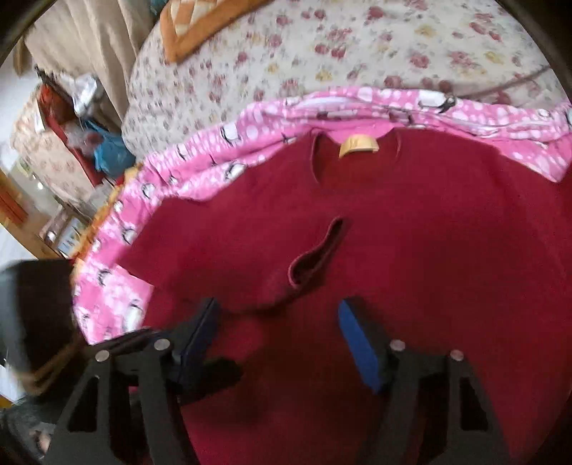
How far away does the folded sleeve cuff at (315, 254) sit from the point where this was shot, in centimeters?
I'd estimate 14.3 cm.
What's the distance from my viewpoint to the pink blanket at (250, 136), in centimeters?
Roughly 32.3 cm.
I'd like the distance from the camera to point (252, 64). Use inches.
The camera is 11.6 in from point (252, 64).
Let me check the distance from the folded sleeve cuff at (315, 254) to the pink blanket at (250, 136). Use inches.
~10.4 in
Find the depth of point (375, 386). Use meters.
That's 0.061 m.
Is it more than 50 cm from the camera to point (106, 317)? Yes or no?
no
